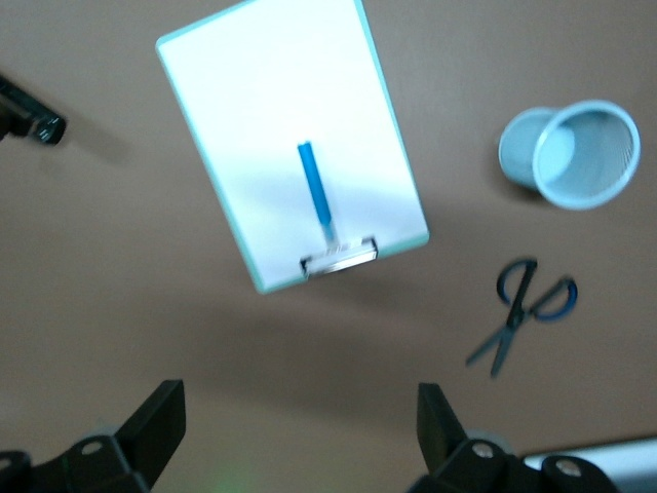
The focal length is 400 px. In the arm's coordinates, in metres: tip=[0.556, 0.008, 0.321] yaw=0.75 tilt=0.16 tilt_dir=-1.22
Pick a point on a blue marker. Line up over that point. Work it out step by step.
Blue marker: pixel (304, 148)
Spot straight below the gripper: (335, 228)
Error right in the image ≈ -0.032 m
Error up in the image ≈ 0.093 m
Image right, in the arm's axes = (cos(yaw), sin(yaw)) = (cos(0.75), sin(0.75)) = (0.732, 0.682)
Image up, in the arm's axes = (-sin(yaw), cos(yaw)) = (-0.682, 0.732)
Move = error right × image right + error up × image up = -0.032 × (0.732, 0.682) + 0.093 × (-0.682, 0.732) = (-0.087, 0.046) m
Goal = tip + move = (0.556, 0.008) + (-0.087, 0.046) = (0.469, 0.054) m
Distance to move = √((-0.087)² + 0.046²) = 0.098 m
Lined up already (within 0.02 m)? 0.098 ≥ 0.02, so no
